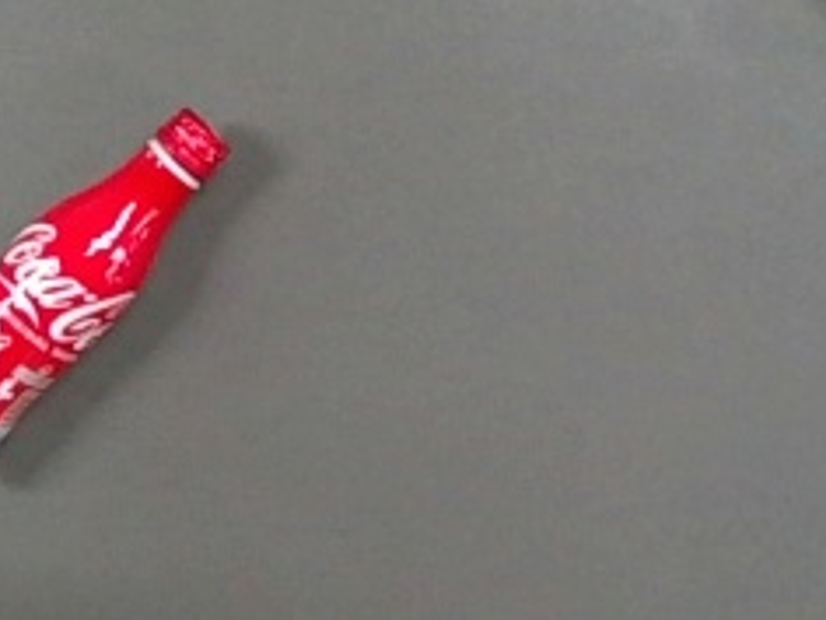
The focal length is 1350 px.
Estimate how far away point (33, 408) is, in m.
0.604
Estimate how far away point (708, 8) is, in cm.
58.4
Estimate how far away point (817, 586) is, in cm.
61.2
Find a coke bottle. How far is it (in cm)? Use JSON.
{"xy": [57, 288], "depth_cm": 54.4}
